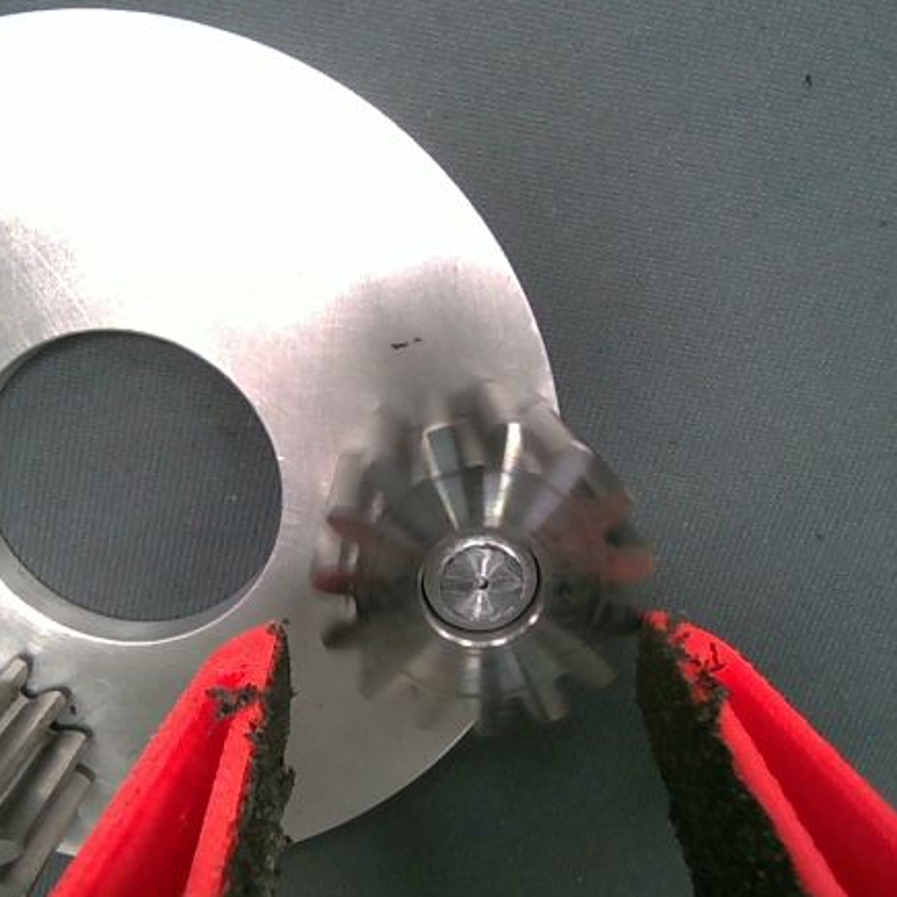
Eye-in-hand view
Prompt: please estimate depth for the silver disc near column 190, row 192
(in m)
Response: About 0.109 m

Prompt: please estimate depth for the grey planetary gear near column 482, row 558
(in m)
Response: About 0.093 m

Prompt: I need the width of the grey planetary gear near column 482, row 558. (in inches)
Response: About 1.5 in

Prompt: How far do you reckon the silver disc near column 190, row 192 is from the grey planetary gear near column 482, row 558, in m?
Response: About 0.064 m

